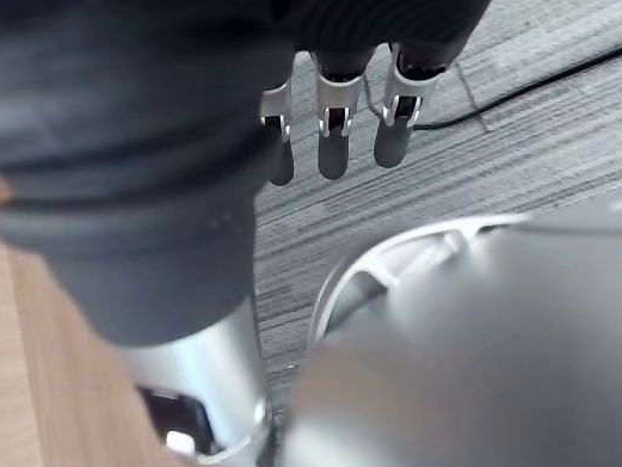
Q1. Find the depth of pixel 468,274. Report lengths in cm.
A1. 19.0

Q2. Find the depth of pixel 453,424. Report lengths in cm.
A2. 13.7

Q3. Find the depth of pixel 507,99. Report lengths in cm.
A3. 53.3

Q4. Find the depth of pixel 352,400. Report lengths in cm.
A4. 14.8

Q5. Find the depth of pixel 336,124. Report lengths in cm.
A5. 18.2

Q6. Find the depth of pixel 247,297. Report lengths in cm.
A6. 6.8

